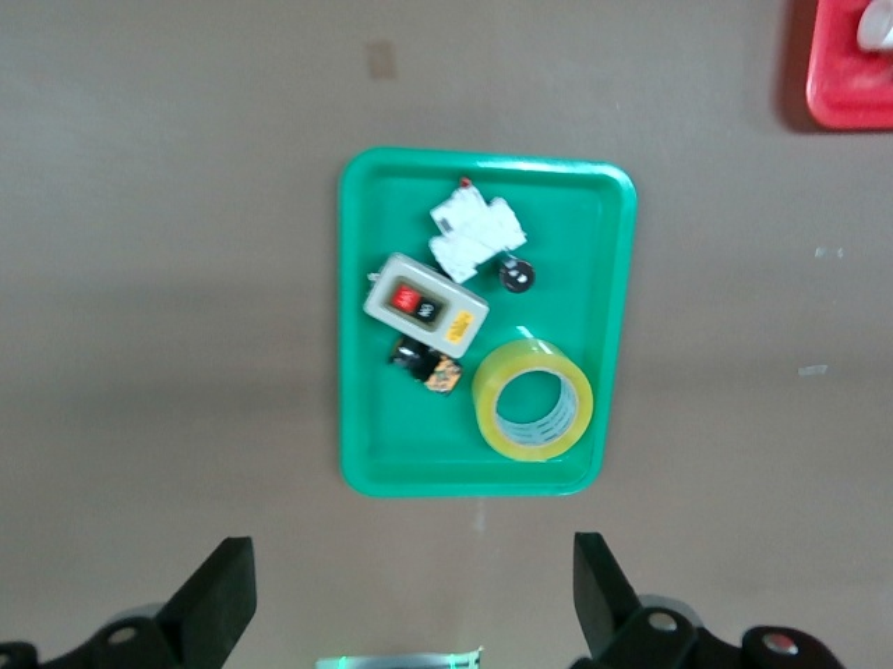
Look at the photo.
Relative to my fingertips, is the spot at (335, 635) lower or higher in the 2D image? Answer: lower
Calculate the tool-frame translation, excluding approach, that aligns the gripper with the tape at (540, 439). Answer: right by 9.8 cm, down by 6.8 cm
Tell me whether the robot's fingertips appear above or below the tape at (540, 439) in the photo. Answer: below
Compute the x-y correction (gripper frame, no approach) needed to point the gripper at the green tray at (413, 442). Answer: left by 2.9 cm, down by 7.7 cm
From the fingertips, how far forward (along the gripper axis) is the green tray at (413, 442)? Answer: roughly 38.8 cm
